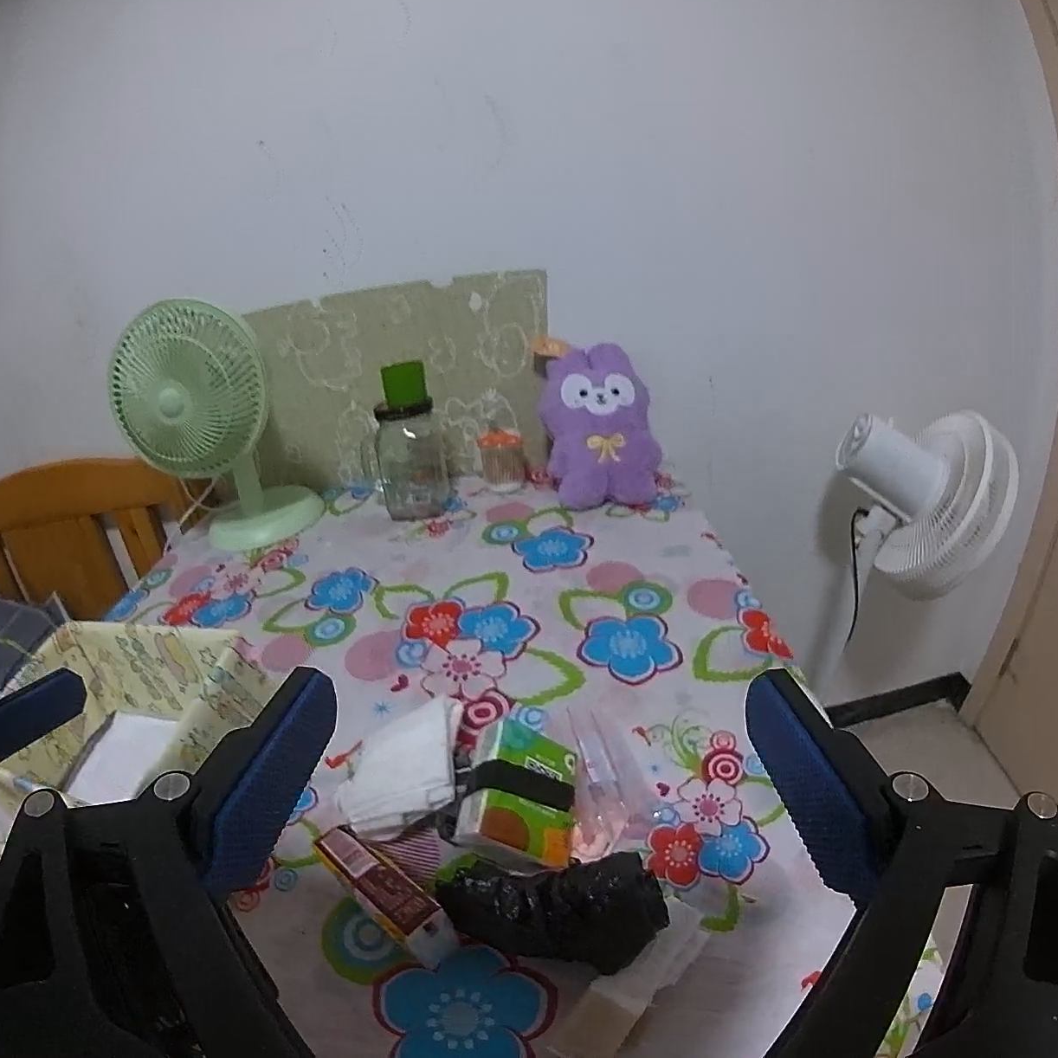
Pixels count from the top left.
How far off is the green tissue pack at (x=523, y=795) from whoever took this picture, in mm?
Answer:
235 mm from the camera.
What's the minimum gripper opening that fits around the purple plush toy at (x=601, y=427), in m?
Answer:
Just about 0.126 m.
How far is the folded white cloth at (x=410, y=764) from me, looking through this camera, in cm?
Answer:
Somewhere near 25.8 cm.
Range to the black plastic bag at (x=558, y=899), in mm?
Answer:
Roughly 187 mm.
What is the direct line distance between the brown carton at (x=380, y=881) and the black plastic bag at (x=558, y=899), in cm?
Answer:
Straight line: 7.8 cm.
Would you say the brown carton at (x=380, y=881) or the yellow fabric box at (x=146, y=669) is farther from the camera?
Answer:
The more distant is the yellow fabric box.
